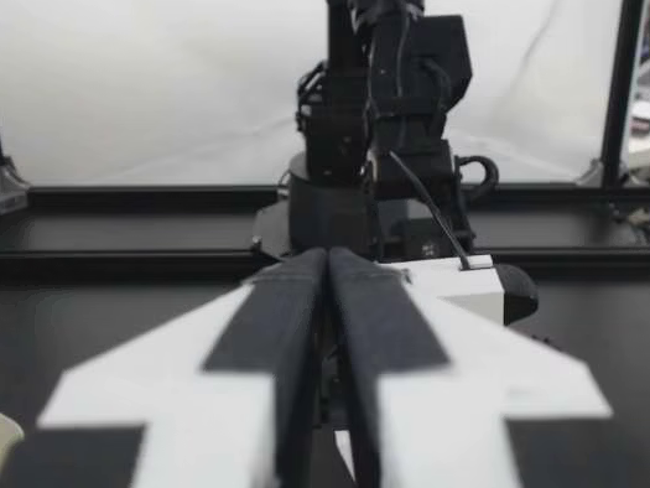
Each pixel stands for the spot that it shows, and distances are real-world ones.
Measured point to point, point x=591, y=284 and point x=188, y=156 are 0.456 m apart.
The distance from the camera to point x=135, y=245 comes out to 0.771 m.
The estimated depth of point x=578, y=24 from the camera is 0.831 m.
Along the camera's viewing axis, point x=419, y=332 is 0.079 m out.
